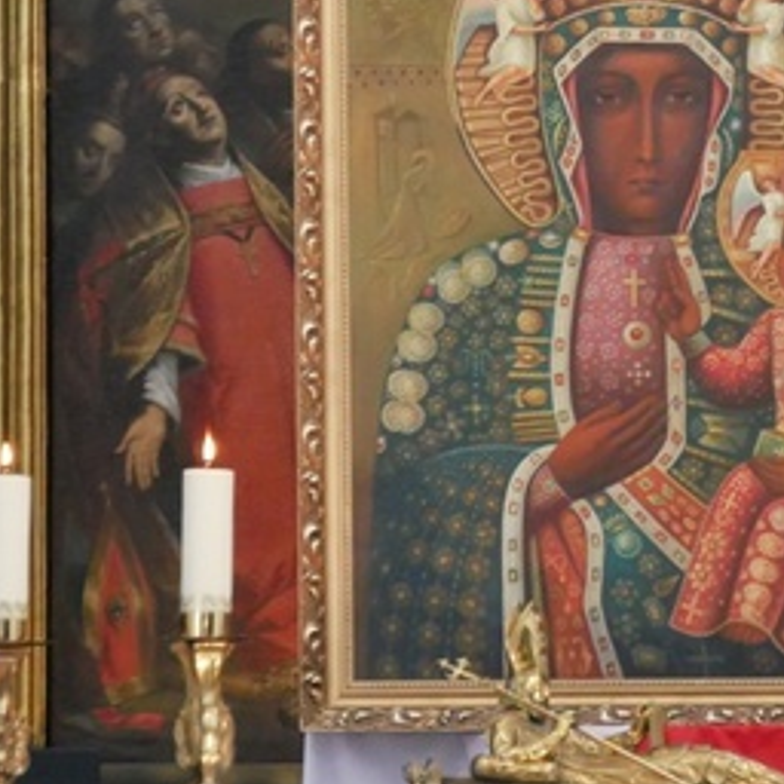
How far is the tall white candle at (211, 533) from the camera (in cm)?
1295.3
